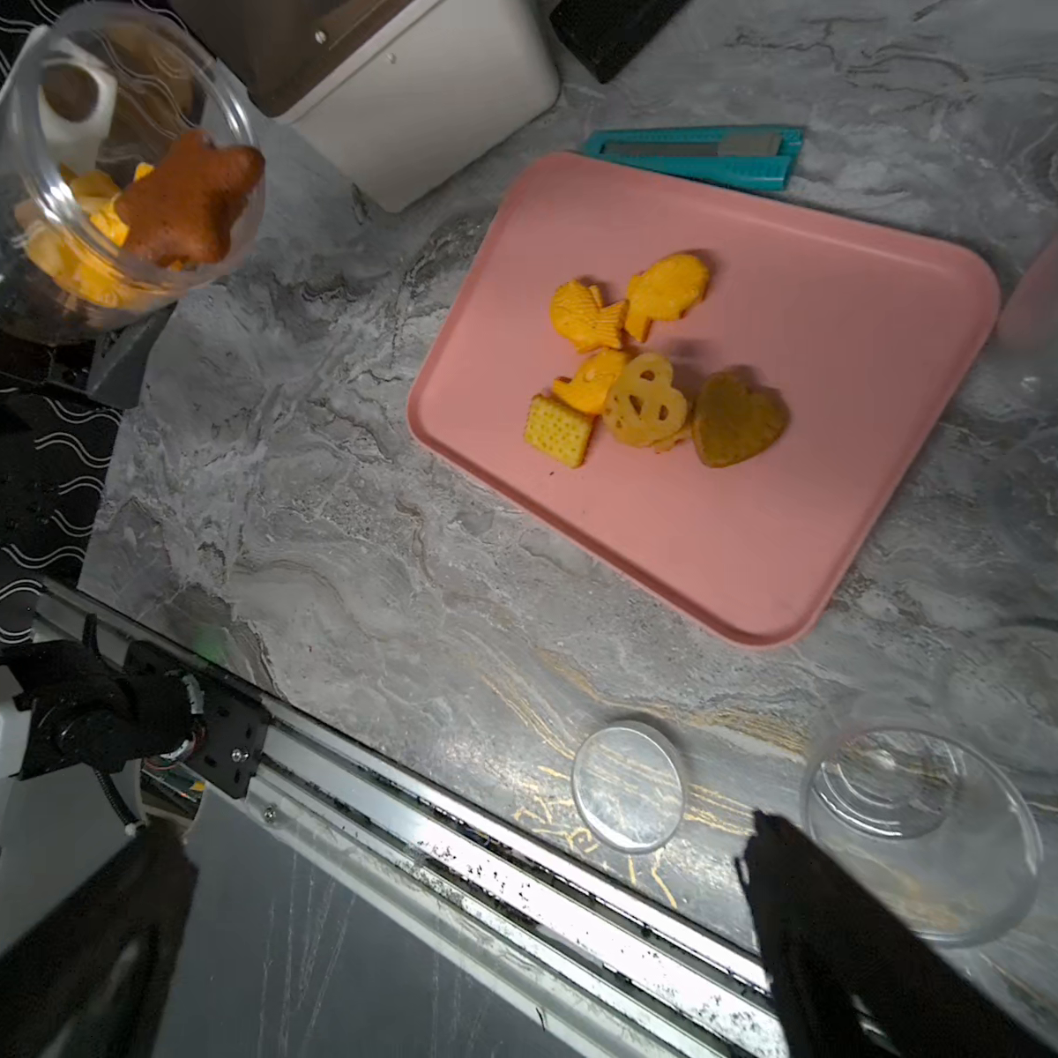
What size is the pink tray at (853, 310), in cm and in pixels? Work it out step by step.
Physical span ≈ 31.5 cm
Opposite edges: (489, 231), (901, 477)
Span in pixels = √((901 − 489)² + (477 − 231)²) = 480 px
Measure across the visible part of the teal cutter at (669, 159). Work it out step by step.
Physical span ≈ 12.4 cm
Opposite edges: (600, 159), (794, 159)
Span in pixels = 794 − 600 = 194 px
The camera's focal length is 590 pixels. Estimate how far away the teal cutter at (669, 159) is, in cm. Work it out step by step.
Depth = focal length × physical span ÷ span in pixels = 590 × 12.4 ÷ 194 = 37.7 cm
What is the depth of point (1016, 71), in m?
0.310
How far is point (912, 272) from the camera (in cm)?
31.6
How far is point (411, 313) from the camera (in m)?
0.488
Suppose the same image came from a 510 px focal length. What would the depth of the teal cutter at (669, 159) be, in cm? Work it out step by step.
Depth = focal length × physical span ÷ span in pixels = 510 × 12.4 ÷ 194 = 32.6 cm
